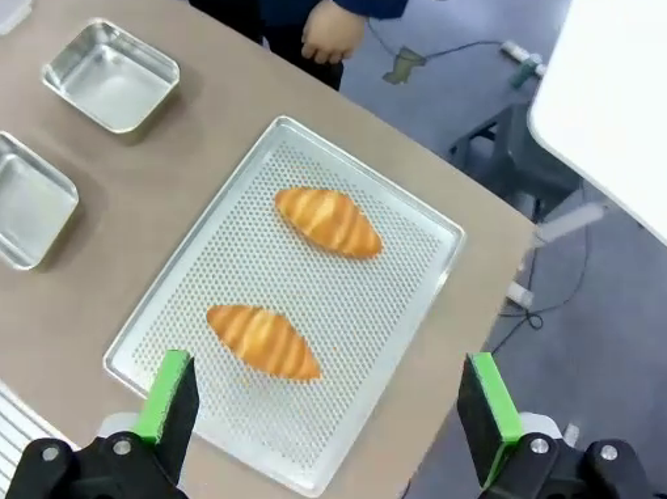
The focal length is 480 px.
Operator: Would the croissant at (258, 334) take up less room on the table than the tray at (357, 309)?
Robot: yes
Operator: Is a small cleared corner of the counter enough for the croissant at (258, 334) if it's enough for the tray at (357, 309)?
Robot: yes
